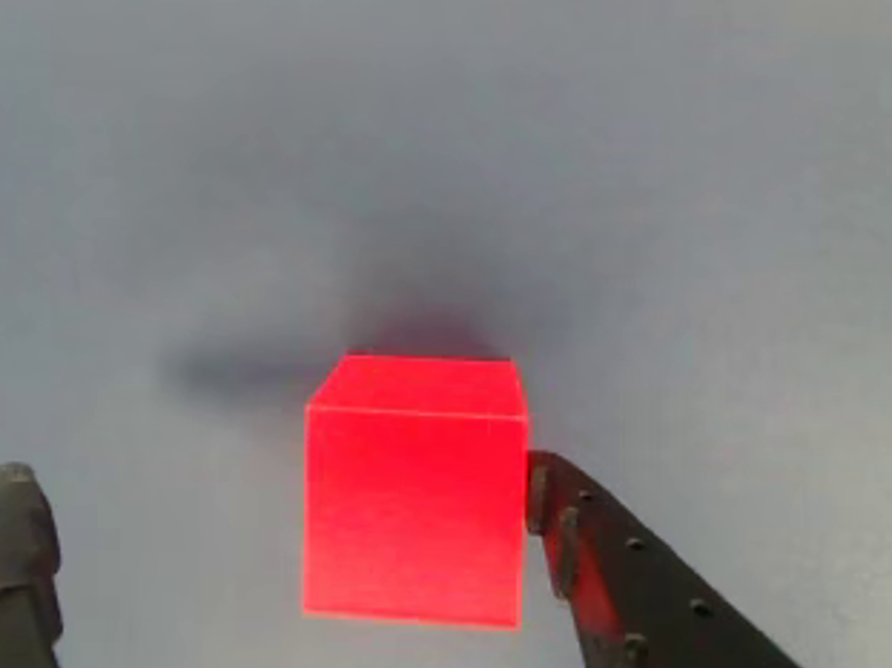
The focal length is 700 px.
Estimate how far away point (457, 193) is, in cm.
14.9
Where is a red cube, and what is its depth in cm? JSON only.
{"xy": [414, 497], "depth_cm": 11.4}
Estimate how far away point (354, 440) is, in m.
0.115
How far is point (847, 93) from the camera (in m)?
0.146
